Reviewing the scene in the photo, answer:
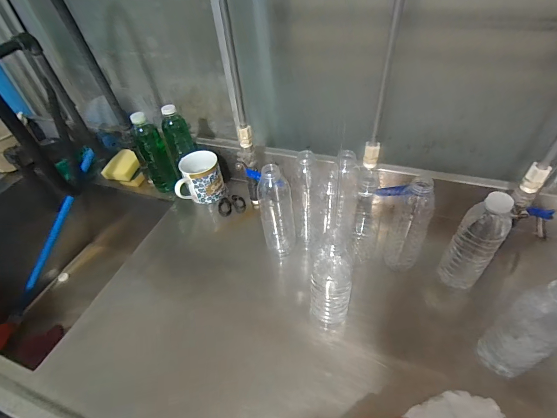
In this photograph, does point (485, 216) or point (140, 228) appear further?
point (140, 228)

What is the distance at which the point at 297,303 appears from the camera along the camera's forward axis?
618mm

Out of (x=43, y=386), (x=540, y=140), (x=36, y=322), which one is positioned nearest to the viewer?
(x=43, y=386)

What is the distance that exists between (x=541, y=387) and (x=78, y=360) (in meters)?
0.728

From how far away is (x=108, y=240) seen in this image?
1175mm

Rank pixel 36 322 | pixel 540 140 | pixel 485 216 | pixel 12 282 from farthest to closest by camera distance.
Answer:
pixel 12 282
pixel 36 322
pixel 540 140
pixel 485 216

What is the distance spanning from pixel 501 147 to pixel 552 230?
18.6 cm

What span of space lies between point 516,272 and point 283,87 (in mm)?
628

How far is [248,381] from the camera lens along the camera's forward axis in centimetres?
52.6

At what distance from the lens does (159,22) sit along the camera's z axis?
0.753m

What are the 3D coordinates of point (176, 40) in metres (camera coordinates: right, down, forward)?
(-0.245, -0.404, 0.754)

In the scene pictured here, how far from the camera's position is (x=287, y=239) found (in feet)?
2.137

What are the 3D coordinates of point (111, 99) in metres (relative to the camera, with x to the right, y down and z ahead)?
(-0.353, -0.231, 0.665)

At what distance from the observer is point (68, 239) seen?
103.3cm

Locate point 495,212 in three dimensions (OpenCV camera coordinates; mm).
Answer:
(300, 4, 434)

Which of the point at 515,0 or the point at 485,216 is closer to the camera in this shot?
the point at 485,216

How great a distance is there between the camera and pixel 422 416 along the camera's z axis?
0.406m

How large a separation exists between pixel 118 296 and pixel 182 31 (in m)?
0.608

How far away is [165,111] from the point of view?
0.703 metres

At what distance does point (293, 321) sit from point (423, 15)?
70.8cm

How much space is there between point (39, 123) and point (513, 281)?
1.307 m

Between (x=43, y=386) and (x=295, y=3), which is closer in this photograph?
(x=43, y=386)

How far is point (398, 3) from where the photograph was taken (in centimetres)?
39.7
